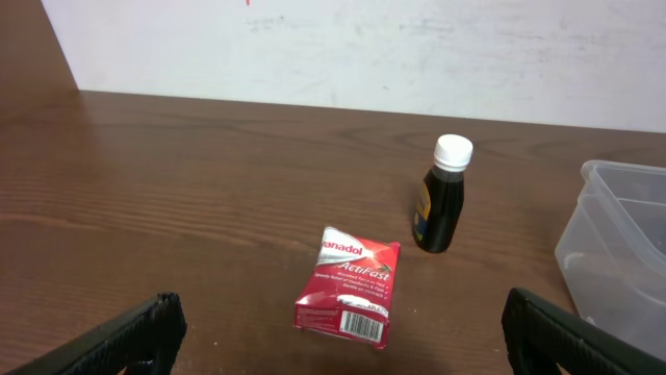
From the wrist camera's view, on which side of the gripper, right or left, could another object sit while sharing the bottle at (438, 209)'s side?
Right.

Does the bottle at (438, 209) appear somewhere other than left of the photo's centre?
Yes.

If the items were listed from top to bottom as they appear in the image, would the red Panadol packet at (343, 303) come before the bottle at (438, 209)?
No.

